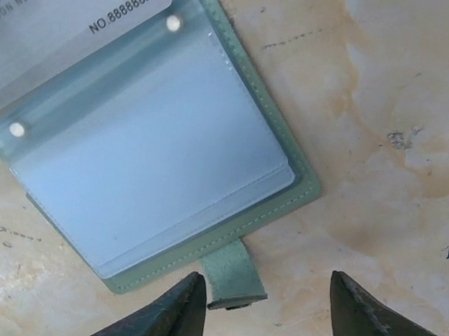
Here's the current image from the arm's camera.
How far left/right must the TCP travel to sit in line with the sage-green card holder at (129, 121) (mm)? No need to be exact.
49 to the left
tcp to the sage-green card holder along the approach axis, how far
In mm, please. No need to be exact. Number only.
40
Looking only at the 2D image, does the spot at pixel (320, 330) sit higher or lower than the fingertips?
lower
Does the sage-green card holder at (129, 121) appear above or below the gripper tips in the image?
above
